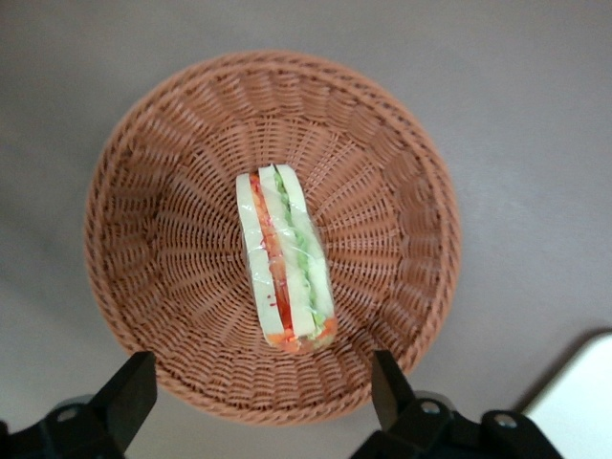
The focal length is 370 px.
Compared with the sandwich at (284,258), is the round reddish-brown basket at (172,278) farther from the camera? Yep
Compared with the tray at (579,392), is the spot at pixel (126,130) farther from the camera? Nope
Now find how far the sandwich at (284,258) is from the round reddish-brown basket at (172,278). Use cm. The 3D distance between the round reddish-brown basket at (172,278) and the sandwich at (284,258) comes to 14.8 centimetres.
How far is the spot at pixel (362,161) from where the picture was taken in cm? The z-distance from the camera to the spot at pixel (362,161) is 31.0 centimetres.
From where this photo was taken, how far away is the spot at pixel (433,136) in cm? The spot at pixel (433,136) is at a depth of 31.4 centimetres.
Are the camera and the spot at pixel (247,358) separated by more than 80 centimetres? Nope
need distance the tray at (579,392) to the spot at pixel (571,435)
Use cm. A straight line from the tray at (579,392) to the spot at pixel (571,435) would be 4.4 centimetres long.
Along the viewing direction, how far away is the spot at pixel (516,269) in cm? The depth of the spot at pixel (516,269) is 32.8 centimetres.
